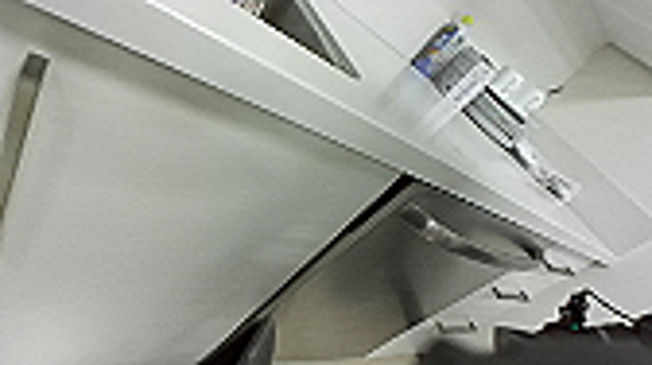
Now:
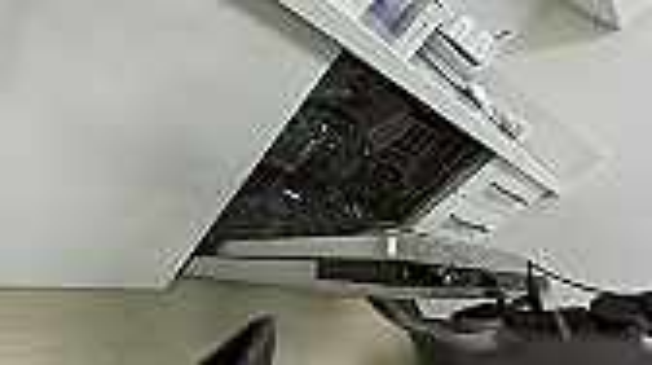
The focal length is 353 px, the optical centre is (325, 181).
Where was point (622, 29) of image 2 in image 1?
out of view
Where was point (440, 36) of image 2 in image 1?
[488, 95]
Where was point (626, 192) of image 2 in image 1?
out of view
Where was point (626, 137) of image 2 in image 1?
out of view
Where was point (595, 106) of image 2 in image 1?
out of view
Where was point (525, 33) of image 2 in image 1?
[575, 82]
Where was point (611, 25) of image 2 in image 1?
out of view
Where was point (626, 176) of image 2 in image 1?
out of view
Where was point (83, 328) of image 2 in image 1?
out of view
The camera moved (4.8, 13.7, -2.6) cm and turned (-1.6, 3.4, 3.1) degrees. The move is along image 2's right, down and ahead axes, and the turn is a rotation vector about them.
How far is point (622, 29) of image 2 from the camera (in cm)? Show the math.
Same point in image 1: out of view, so can't triangulate
Depth: about 121.8 cm
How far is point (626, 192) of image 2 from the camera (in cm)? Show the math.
Same point in image 1: out of view, so can't triangulate
Depth: about 108.0 cm
